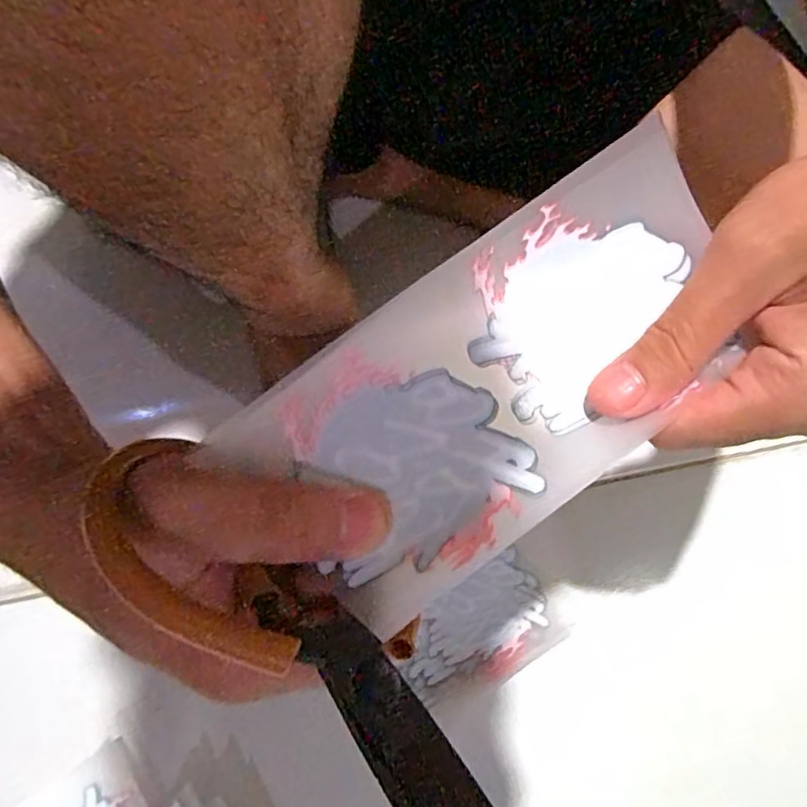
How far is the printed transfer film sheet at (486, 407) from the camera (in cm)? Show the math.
Endpoints: (199, 461), (660, 117)
True size ≈ 18.8 cm
Size in pixels = √((660 - 199)² + (461 - 117)²) = 575 px
Focal length ≈ 610 px
Distance from the camera = focal length · true size / size in pixels = 610 · 18.8 / 575 = 19.9 cm
